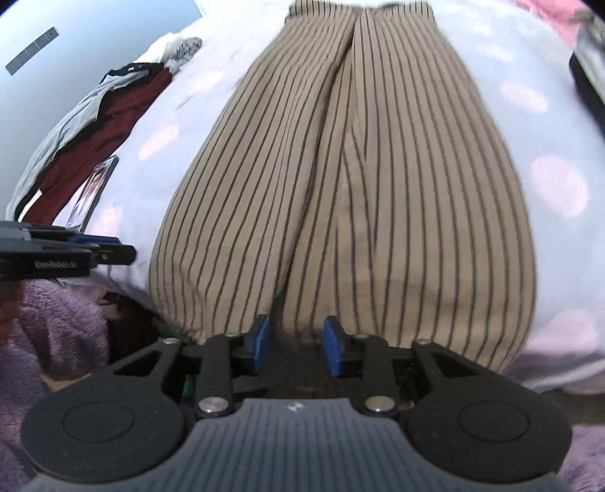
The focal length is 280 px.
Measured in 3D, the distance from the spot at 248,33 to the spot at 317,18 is 23.5 centimetres.
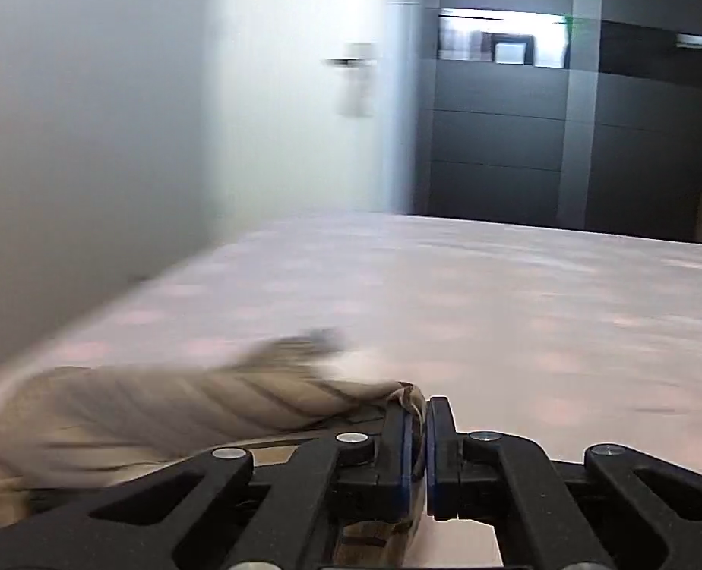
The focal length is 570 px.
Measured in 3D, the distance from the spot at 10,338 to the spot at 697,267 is 197.1 centimetres.
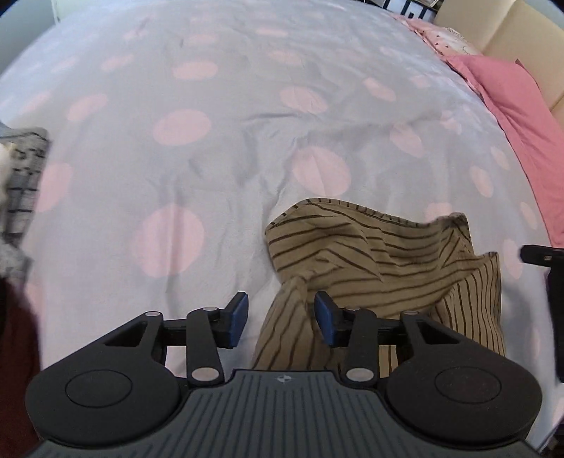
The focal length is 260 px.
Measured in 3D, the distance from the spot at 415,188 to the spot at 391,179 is 3.7 centimetres.
